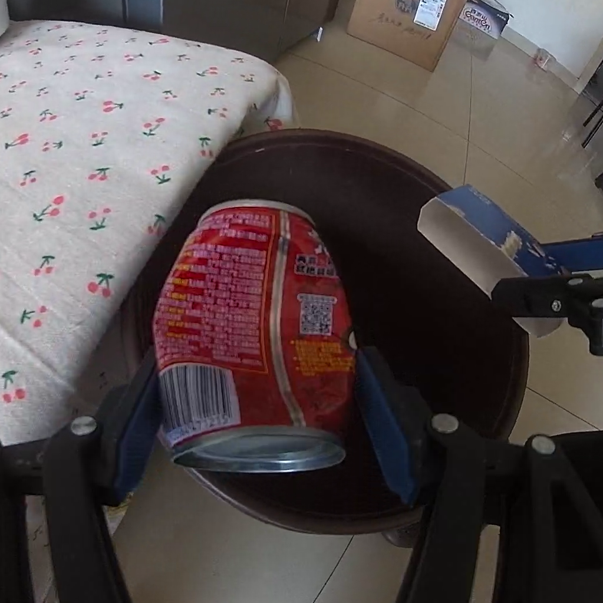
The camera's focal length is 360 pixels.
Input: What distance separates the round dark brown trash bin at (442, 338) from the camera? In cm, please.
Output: It's 28.7 cm away.
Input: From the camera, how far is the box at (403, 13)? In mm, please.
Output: I'd say 871 mm.
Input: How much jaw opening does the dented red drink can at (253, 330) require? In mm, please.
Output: That'd be about 57 mm.
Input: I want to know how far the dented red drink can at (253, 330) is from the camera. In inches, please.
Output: 3.7 in or so.
